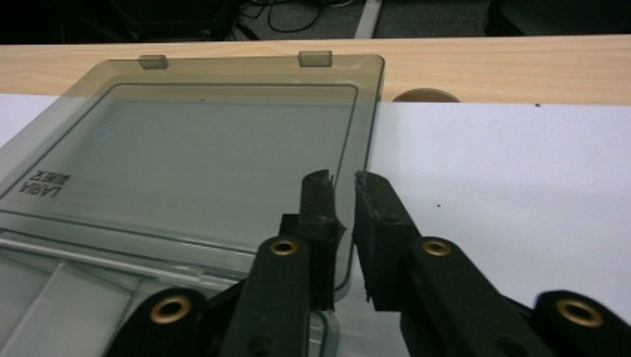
### Work out how far pixel (x=164, y=214) is from the camera's viewpoint.
about 0.163 m

### Work out how far pixel (x=420, y=43) is from the camera's viewpoint.
about 0.252 m

### Work out how far pixel (x=366, y=98) is from the camera's viewpoint.
about 0.194 m

### Work out how far pixel (x=471, y=243) is from the camera's viewpoint.
about 0.136 m

### Work out how far pixel (x=130, y=134) is from the camera's viewpoint.
about 0.207 m

